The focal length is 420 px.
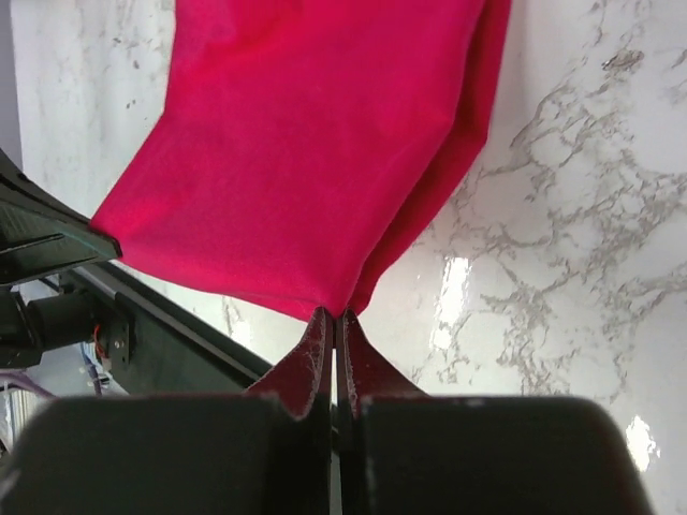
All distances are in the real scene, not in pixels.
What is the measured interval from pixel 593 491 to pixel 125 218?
0.305 meters

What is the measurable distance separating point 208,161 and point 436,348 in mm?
187

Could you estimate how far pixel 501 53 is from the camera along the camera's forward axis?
195mm

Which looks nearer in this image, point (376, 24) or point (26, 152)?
point (376, 24)

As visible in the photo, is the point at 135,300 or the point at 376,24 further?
the point at 135,300

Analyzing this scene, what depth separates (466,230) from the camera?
22.0cm

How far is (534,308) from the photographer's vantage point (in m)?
0.204

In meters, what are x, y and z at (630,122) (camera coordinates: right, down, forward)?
(0.118, -0.056, 0.170)

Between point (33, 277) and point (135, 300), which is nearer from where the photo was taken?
point (33, 277)

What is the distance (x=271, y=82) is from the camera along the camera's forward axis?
26.6 cm

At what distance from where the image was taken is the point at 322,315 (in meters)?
0.132

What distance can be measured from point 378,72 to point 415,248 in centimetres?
9.7

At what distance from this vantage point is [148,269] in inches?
10.68

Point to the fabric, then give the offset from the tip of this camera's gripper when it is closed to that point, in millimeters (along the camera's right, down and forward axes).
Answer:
[322,150], offset (-9, -83, 92)

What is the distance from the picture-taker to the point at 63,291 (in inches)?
21.81

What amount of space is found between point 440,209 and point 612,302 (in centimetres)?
9.1

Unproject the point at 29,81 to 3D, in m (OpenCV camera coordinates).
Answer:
(-0.427, -0.243, 0.568)

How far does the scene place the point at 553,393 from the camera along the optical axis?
0.204 metres
